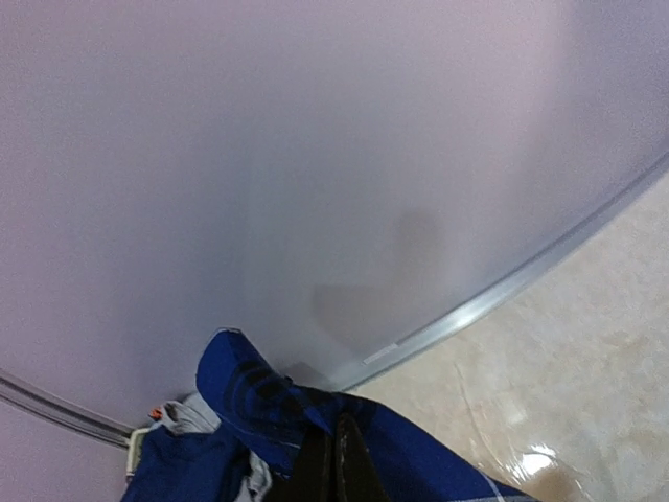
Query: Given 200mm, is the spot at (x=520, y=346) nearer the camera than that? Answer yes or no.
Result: no
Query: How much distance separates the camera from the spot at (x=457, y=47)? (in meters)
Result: 0.197m
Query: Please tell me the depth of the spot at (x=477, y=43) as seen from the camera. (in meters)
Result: 0.196m
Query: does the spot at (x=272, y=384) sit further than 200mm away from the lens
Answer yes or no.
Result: no
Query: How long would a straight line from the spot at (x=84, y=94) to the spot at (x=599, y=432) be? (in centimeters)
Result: 46.5cm
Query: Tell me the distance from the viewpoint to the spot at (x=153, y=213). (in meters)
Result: 0.225m
